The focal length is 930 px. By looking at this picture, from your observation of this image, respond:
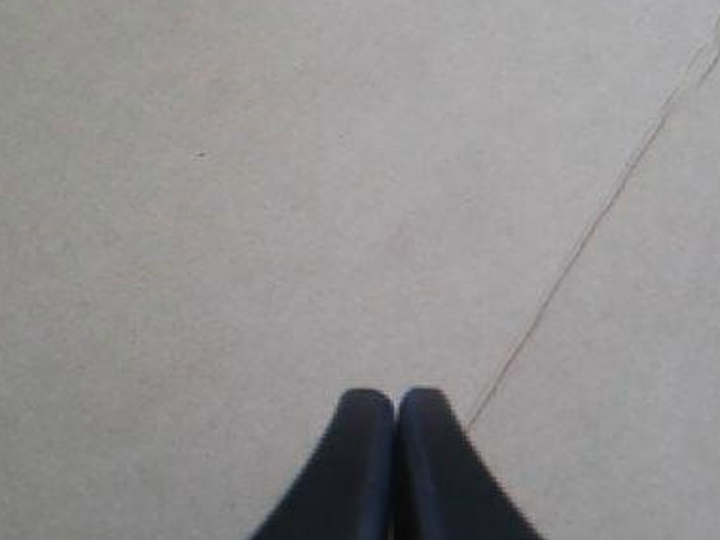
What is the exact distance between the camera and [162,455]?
0.735 ft

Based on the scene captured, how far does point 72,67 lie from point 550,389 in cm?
16.4

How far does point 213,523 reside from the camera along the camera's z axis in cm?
21.7

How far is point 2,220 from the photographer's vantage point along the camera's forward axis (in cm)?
25.3

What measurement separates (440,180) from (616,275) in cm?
5.3

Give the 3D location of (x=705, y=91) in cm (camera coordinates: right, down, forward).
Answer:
(9.8, -5.1, 26.2)

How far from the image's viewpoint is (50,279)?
24.5 cm

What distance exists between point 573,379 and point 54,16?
0.610ft

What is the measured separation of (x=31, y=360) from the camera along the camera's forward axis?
0.236 m

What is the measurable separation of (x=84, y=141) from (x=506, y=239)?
0.120 m

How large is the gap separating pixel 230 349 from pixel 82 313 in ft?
0.130

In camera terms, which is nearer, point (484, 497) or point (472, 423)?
point (484, 497)

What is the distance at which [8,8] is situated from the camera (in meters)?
0.285

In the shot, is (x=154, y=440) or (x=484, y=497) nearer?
(x=484, y=497)

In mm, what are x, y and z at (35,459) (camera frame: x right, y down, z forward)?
(-76, 44, 225)

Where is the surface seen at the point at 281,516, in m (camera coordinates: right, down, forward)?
(-0.007, 0.023, 0.089)

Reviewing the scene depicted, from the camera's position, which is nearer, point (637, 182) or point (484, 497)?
point (484, 497)

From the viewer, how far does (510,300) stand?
0.237m

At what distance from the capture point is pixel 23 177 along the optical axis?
25.9 cm

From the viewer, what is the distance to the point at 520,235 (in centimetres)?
24.4
